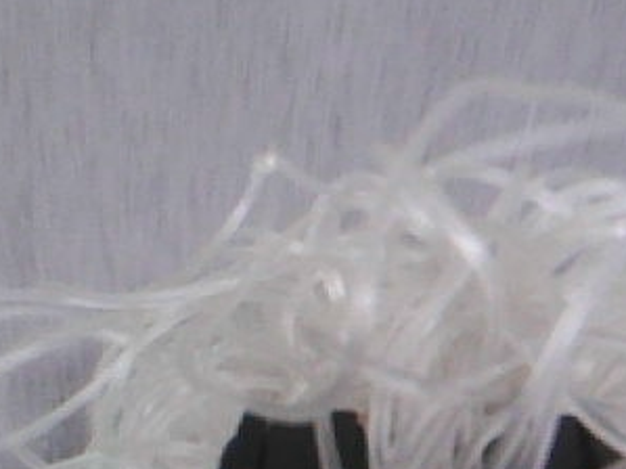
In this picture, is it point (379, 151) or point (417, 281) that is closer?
point (417, 281)

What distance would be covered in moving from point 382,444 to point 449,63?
26.1 cm

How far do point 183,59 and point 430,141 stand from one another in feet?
0.277

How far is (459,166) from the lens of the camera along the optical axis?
1.062ft

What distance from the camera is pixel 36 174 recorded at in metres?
0.313

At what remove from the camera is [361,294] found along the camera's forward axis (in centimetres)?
17.0

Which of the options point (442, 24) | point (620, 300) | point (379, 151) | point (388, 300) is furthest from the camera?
point (442, 24)

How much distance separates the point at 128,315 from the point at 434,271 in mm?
142

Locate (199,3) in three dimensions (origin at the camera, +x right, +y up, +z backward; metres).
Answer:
(-0.038, 0.078, -0.354)

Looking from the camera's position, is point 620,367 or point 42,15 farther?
point 42,15

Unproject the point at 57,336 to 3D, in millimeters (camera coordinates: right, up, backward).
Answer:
(-68, -27, -287)

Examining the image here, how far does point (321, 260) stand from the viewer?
182 mm

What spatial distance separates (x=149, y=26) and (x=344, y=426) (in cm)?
26.0

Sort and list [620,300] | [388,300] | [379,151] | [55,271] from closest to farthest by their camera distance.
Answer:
1. [388,300]
2. [620,300]
3. [55,271]
4. [379,151]

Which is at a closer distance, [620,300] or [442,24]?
[620,300]

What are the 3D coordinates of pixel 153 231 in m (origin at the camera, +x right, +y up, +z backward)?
(-0.046, 0.001, -0.307)

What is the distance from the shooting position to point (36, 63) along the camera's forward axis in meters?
0.334

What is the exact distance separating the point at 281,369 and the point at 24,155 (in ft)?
0.563

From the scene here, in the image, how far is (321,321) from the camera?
173 mm

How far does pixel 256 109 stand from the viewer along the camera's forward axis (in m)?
0.333

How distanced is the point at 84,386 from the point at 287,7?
0.495 ft

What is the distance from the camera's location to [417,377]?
0.376 feet

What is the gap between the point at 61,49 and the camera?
338mm
